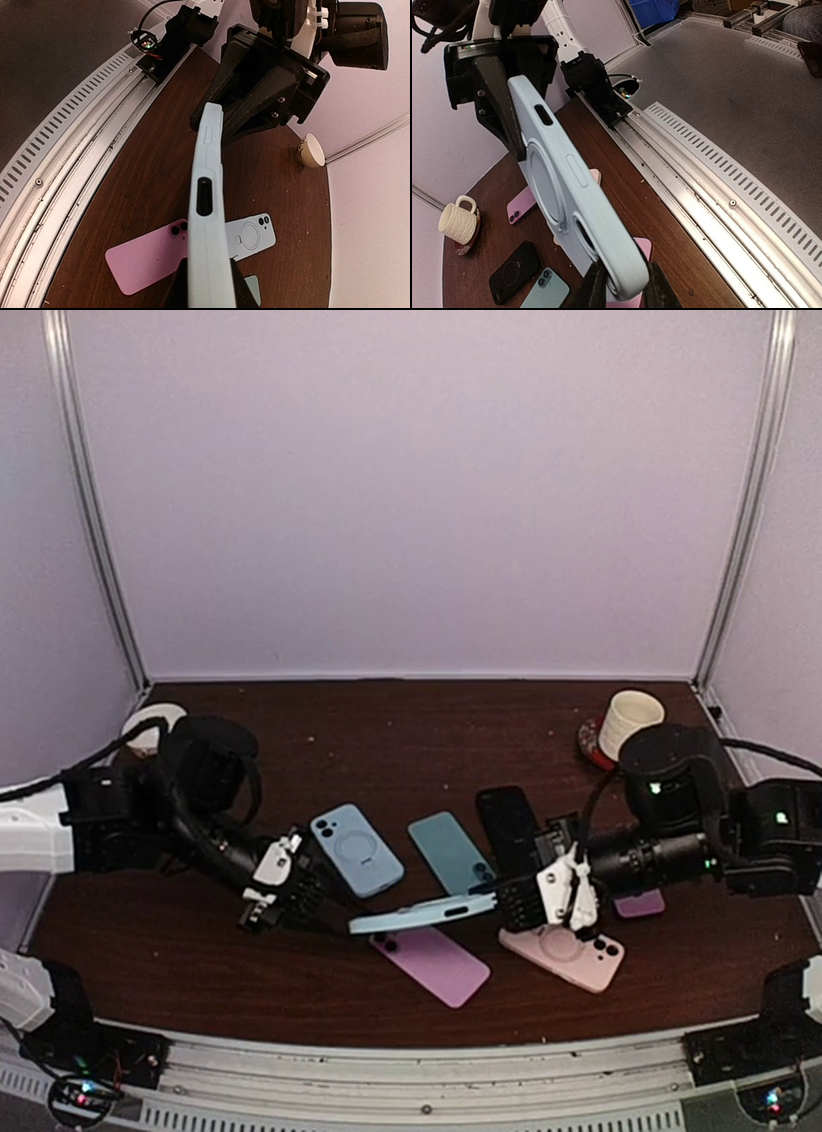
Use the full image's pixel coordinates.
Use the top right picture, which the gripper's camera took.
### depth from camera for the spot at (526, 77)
About 12.4 cm.

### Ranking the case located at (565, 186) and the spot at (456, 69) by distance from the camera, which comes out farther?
The spot at (456, 69).

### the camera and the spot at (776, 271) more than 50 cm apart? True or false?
False.

